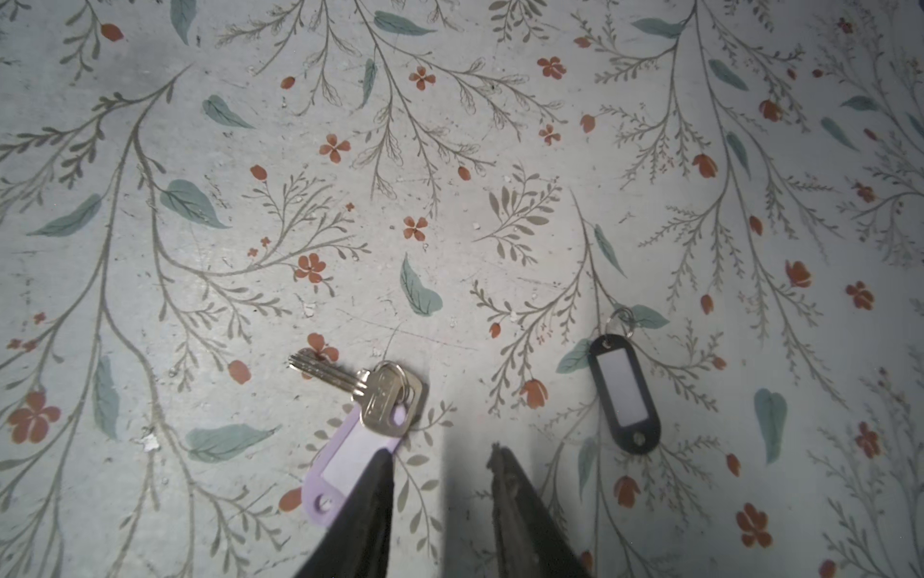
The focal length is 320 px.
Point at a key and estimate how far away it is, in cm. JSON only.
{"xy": [383, 388], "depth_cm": 12.9}
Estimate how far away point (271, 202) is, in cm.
14.7
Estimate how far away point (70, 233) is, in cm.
13.1
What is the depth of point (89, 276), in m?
0.128
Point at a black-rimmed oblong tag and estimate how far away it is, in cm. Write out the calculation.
Pixel: (617, 374)
Edges: (601, 402), (647, 386)
Size in the image = sqrt((647 - 601)^2 + (402 - 386)^2) = 49 px
Actual size: about 2.2 cm
Depth = focal length * actual size / size in the image = 320 * 2.2 / 49 = 14.4 cm
